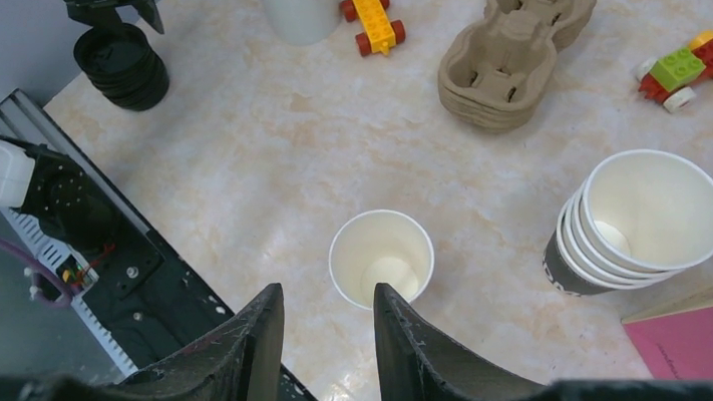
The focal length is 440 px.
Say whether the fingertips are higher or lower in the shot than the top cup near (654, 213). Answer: Lower
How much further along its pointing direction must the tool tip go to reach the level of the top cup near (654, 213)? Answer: 15.0 cm
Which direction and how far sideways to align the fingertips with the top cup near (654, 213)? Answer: Right by 25.5 cm
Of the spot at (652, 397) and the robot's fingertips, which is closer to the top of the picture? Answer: The robot's fingertips
